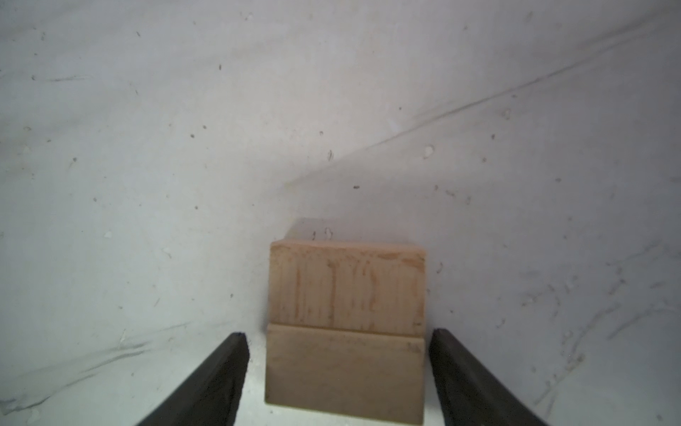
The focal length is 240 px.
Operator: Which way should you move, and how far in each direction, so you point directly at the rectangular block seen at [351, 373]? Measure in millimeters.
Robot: right: 5 and down: 4
